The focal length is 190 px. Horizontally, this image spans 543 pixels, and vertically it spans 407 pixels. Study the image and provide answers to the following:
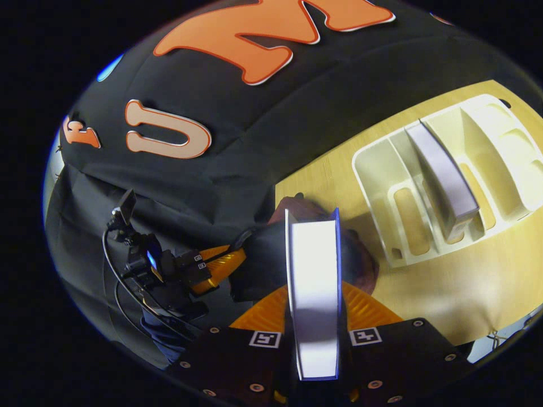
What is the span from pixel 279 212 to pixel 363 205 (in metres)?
0.258

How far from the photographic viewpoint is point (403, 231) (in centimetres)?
32.9

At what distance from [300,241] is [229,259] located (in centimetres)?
20.7

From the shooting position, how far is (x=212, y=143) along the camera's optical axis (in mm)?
502

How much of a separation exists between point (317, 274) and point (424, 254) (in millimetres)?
343

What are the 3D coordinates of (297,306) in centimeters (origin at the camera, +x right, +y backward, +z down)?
(1.5, -10.6, 8.0)

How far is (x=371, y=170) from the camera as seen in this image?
1.056ft

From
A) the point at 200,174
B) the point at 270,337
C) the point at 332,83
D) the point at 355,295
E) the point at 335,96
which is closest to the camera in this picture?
the point at 270,337

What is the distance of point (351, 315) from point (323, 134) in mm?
549

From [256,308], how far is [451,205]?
0.213 m

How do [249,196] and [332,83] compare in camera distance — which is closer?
[332,83]

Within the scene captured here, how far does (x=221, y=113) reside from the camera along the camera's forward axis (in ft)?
1.263

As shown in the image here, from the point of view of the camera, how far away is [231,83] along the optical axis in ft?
0.971

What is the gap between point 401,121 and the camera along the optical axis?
0.403 meters

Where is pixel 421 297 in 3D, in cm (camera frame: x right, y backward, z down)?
(31.3, -24.1, 23.8)

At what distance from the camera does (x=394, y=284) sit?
1.018 feet

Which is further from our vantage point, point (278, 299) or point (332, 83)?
point (332, 83)

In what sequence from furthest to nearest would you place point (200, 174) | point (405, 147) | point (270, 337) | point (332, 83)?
point (200, 174) → point (332, 83) → point (405, 147) → point (270, 337)

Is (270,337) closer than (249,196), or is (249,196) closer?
(270,337)

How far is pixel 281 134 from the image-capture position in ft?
1.595

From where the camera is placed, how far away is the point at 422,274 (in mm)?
263

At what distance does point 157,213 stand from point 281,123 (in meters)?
0.691

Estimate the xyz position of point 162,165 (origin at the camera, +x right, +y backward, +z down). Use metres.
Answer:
(-0.424, -0.591, -0.163)
